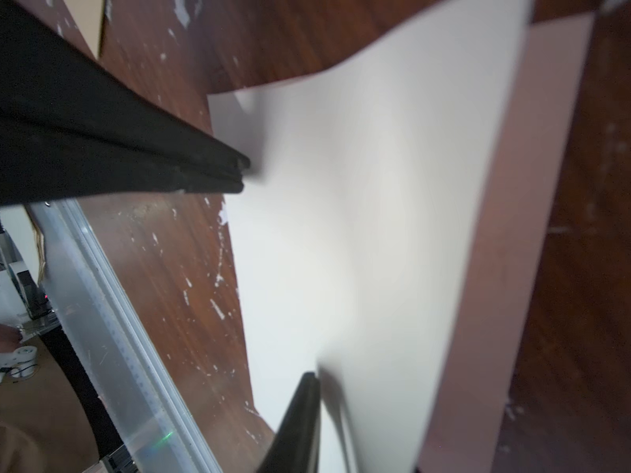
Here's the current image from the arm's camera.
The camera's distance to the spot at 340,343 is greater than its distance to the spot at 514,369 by 28 mm.
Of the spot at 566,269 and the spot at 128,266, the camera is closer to the spot at 566,269.
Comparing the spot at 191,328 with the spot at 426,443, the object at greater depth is the spot at 191,328.
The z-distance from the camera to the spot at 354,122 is 69 mm.
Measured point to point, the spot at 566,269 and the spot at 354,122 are 57 mm apart.
